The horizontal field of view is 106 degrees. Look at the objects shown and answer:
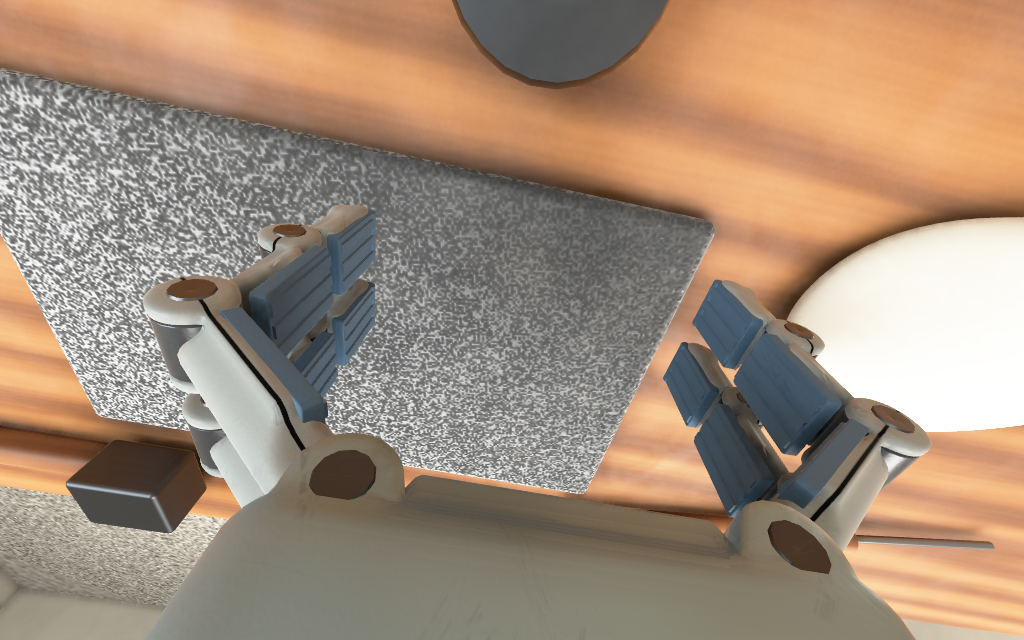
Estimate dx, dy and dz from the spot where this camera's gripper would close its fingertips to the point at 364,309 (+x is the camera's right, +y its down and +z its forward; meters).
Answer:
(-0.061, 0.003, -0.009)

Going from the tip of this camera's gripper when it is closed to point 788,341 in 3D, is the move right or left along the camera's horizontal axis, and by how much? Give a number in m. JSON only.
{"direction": "right", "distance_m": 0.069}

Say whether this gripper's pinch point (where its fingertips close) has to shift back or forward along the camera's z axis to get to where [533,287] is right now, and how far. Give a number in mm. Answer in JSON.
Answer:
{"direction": "forward", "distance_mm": 57}

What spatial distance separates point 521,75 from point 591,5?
0.026 meters

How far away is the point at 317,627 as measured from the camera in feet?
0.116

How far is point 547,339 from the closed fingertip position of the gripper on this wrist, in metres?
0.077

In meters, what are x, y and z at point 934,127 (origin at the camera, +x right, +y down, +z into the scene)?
(0.183, -0.083, 0.169)

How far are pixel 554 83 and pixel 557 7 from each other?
0.019 meters

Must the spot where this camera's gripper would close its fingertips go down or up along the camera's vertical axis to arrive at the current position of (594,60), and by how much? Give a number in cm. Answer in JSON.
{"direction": "up", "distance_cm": 7.3}

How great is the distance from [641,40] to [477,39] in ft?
0.162

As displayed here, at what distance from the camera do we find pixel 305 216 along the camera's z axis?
0.190 m

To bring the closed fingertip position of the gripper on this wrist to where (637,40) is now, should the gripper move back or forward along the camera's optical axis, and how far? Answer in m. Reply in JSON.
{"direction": "back", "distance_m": 0.032}

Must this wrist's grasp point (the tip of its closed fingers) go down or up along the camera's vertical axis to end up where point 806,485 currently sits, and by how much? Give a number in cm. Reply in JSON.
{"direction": "down", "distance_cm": 3.4}

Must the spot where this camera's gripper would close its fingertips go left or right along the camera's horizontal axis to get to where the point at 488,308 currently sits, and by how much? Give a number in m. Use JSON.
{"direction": "left", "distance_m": 0.022}

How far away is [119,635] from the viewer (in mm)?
2121

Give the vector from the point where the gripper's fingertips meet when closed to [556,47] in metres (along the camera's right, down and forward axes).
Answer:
(0.005, -0.076, -0.030)

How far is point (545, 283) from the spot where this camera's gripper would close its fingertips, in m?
0.058

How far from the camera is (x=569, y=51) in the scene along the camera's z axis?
0.390ft

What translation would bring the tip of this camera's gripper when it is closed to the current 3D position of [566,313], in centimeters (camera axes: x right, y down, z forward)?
(2.1, 0.3, 6.5)

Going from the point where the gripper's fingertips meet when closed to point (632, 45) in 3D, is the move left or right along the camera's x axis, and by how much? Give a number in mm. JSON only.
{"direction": "right", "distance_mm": 27}
